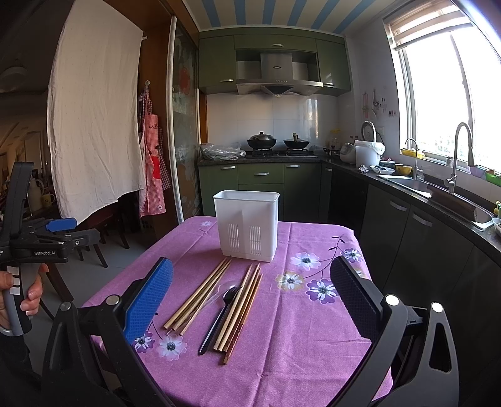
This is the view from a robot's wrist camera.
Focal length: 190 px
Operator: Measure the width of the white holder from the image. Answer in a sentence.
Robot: My estimate is 0.143 meters.
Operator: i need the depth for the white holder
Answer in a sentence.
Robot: That's 0.430 meters.
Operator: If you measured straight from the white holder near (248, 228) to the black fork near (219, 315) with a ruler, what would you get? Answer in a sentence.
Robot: I get 0.200 meters.
